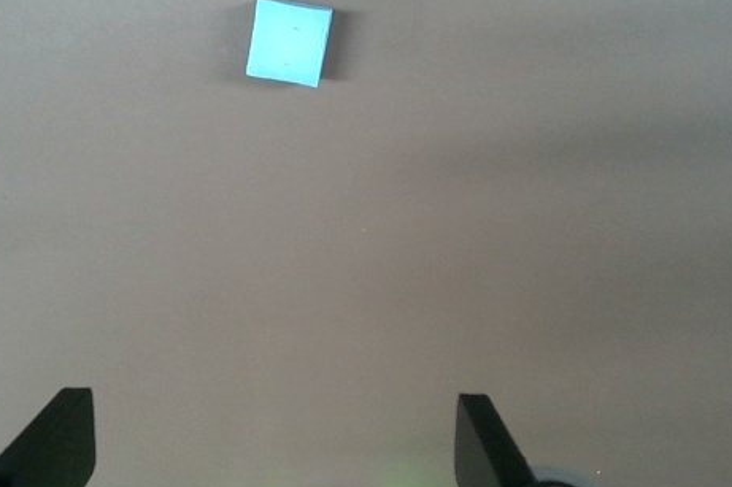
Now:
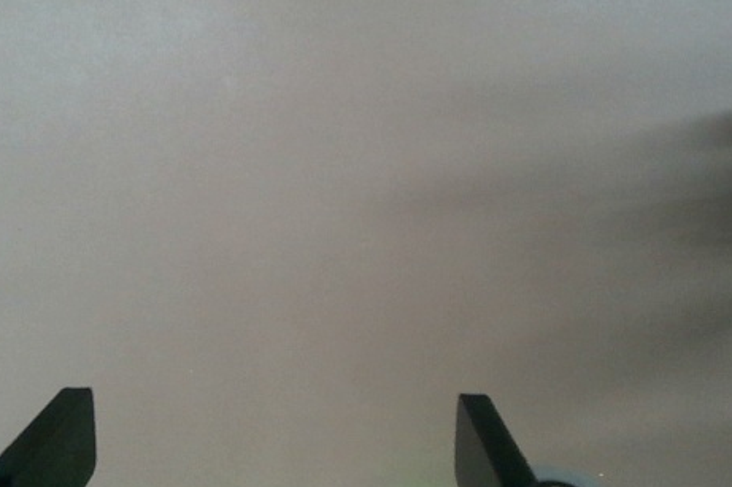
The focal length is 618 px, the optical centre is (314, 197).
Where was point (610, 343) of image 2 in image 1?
[619, 341]
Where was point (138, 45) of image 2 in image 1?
[128, 6]
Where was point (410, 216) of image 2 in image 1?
[414, 201]
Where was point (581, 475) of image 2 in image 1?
[581, 474]
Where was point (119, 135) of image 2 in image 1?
[108, 103]
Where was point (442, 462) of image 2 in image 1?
[435, 450]
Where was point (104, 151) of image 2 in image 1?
[91, 119]
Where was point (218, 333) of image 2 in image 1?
[209, 312]
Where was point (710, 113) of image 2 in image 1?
out of view
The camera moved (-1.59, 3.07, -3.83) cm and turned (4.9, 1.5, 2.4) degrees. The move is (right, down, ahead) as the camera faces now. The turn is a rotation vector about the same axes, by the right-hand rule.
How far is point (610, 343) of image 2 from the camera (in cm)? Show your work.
Same point in image 1: (619, 341)
Lens distortion: small
With the camera's turn undone = (619, 341) rotated by (-4.9, -1.5, -2.4) degrees = (613, 383)
Disparity in y = 383 − 343 = 40 px
Pixels from centre = 383 − 197 = 186 px
Depth = (focal length × move down − pixels from centre × move ahead) / disparity = (618 × 3.07 − 186 × (-3.83)) / 40 = (1897.26 − (-712.38)) / 40 = 2609.64 / 40 = 65.2 cm
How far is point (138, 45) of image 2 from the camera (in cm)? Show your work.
Same point in image 1: (128, 6)
Lens distortion: small
With the camera's turn undone = (128, 6) rotated by (-4.9, -1.5, -2.4) degrees = (108, 69)
Disparity in x = 108 − 138 = -30 px
Pixels from centre = 108 − 314 = -206 px
Depth = (focal length × move right − pixels from centre × move ahead) / disparity = (618 × (-1.59) − (-206) × (-3.83)) / (-30) = (-982.62 − 788.98) / (-30) = -1771.6 / (-30) = 59.1 cm
